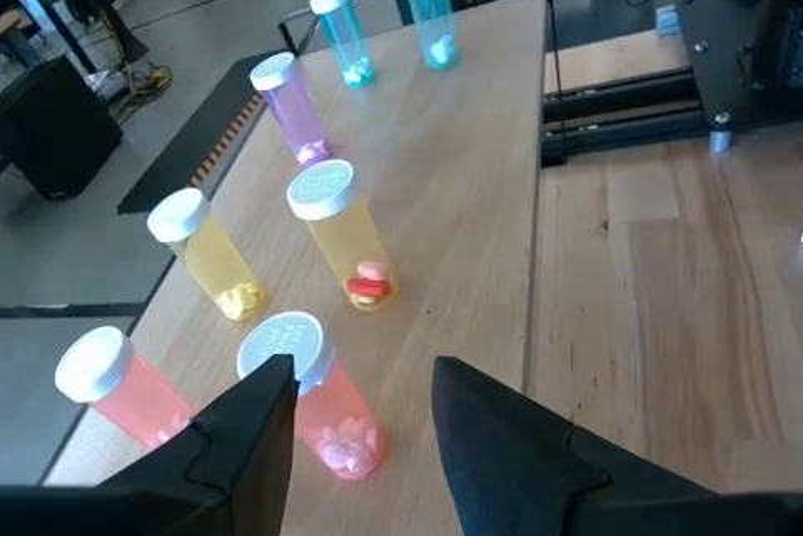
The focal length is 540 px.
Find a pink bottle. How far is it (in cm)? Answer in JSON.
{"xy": [107, 378], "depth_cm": 17.4}
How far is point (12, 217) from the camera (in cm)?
323.6
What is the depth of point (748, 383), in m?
0.287
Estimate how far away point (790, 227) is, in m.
0.337
